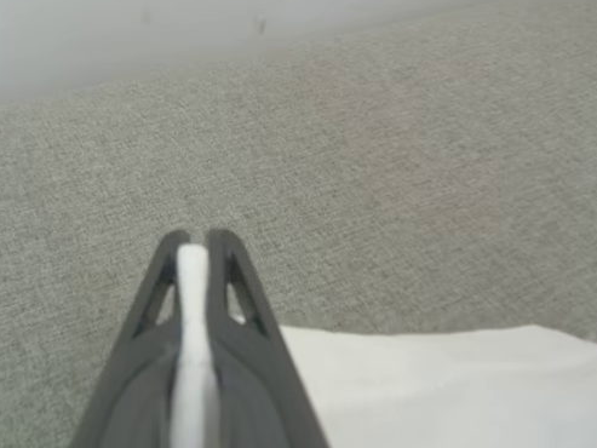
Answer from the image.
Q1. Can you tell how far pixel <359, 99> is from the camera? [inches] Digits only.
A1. 8.7

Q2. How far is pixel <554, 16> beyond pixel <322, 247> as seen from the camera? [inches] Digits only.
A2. 5.6

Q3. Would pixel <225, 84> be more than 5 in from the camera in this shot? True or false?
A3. true

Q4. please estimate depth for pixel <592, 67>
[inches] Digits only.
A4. 10.7

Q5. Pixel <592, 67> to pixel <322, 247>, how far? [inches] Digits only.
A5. 7.0

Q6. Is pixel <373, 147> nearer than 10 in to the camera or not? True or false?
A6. true

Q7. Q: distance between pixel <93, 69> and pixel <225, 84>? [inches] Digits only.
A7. 6.3

